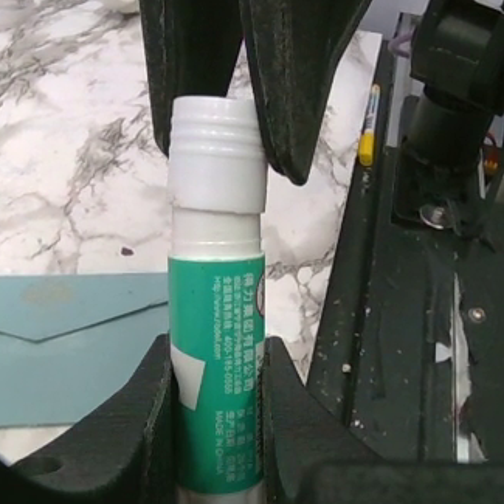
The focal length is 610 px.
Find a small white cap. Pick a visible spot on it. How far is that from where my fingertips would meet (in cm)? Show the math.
Where the fingertips would meet: pixel (224, 351), depth ≈ 14.9 cm
Small white cap: pixel (217, 172), depth ≈ 11.2 cm
Ahead = object depth − fingertip depth = 11.2 − 14.9 = -3.7 cm
Right of the fingertips ≈ 0.1 cm
Down from the fingertips ≈ -3.7 cm
Distance = √(ahead² + right² + down²) = √((-3.7)² + 0.1² + (-3.7)²) = 5.2 cm
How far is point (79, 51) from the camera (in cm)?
61.3
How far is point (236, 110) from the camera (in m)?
0.111
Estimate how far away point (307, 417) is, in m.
0.095
